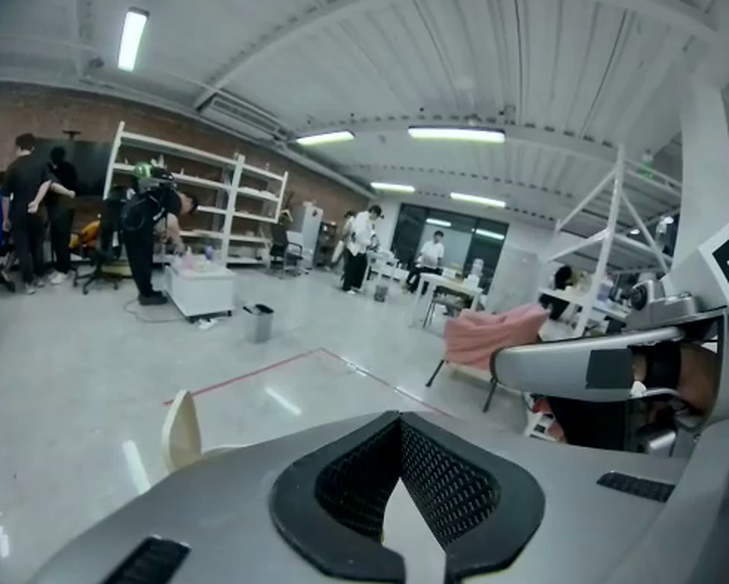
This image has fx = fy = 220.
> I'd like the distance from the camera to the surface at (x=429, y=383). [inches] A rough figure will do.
64 in.
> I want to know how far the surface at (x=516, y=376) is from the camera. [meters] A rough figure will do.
0.10 m.
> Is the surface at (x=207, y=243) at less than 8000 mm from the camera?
Yes.
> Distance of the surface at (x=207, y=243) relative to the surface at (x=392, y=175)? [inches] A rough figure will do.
164 in.
